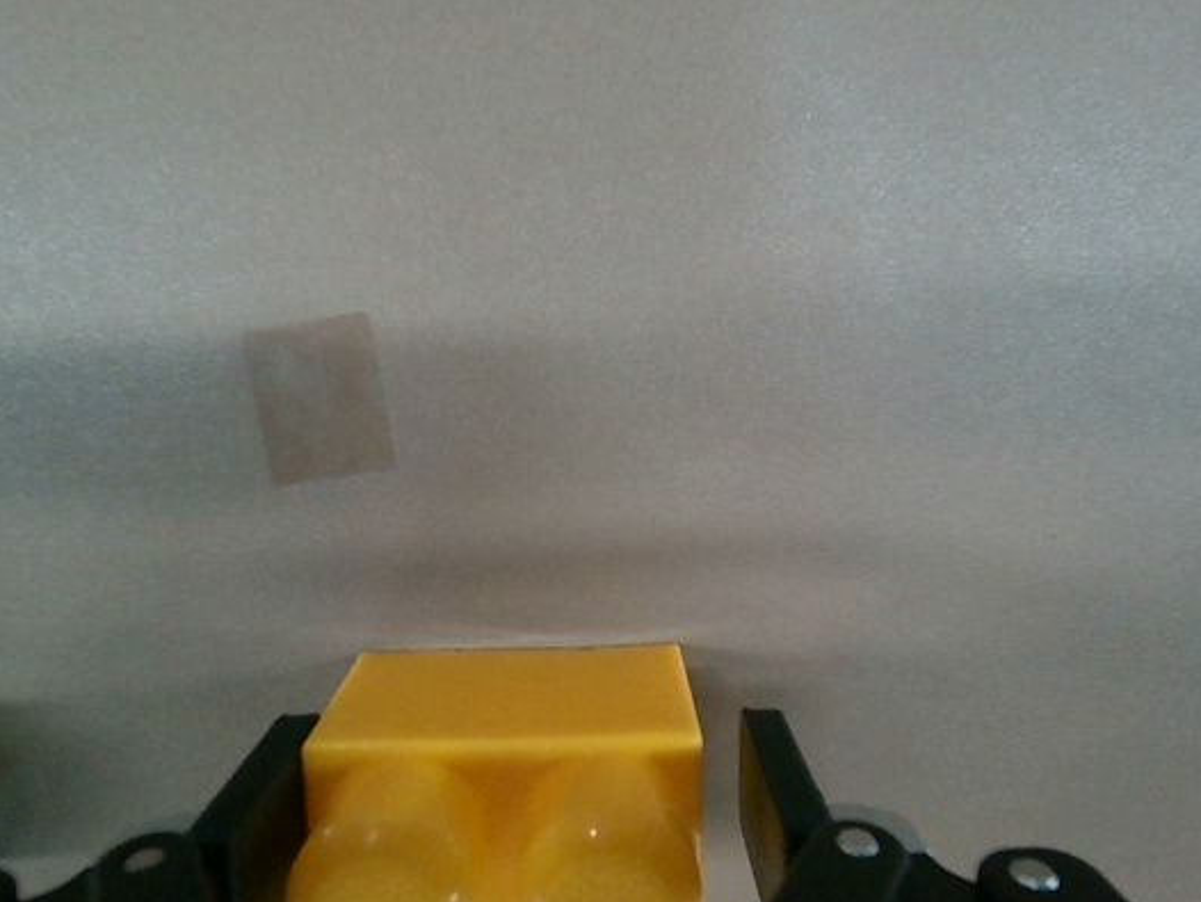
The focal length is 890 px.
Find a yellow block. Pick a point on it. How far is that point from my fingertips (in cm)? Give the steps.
Where the fingertips would meet: at (533, 743), depth: about 16.4 cm
Yellow block: at (494, 786), depth: about 13.5 cm
Ahead = object depth - fingertip depth = 13.5 - 16.4 = -2.9 cm
Right of the fingertips: about -0.4 cm
Down from the fingertips: about -0.4 cm
Distance = sqrt(ahead^2 + right^2 + down^2) = sqrt((-2.9)^2 + (-0.4)^2 + (-0.4)^2) = 3.0 cm
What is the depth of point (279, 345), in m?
0.17
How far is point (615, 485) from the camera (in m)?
0.17
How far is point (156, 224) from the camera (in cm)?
16.4
